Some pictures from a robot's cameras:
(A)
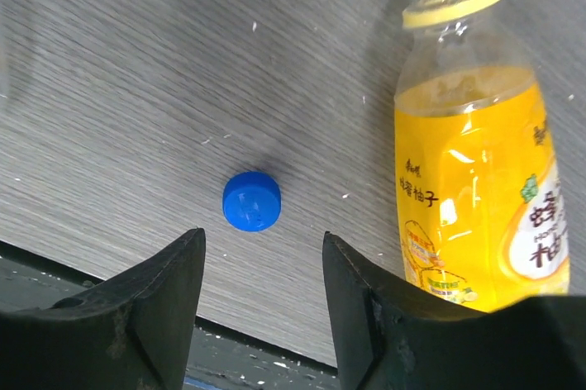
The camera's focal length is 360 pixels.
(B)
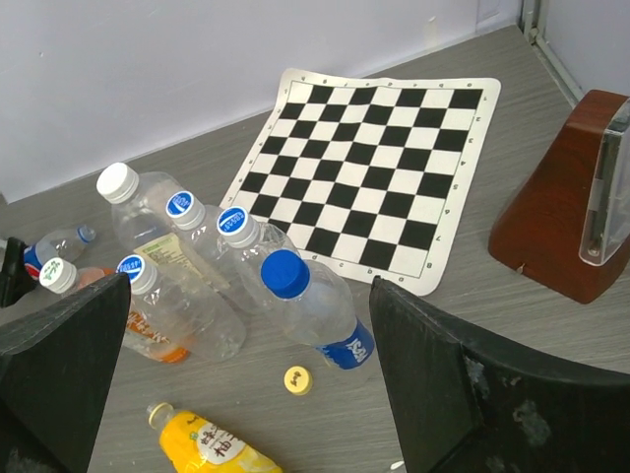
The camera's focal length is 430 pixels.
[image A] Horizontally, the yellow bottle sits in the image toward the right.
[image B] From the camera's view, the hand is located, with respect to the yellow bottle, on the right.
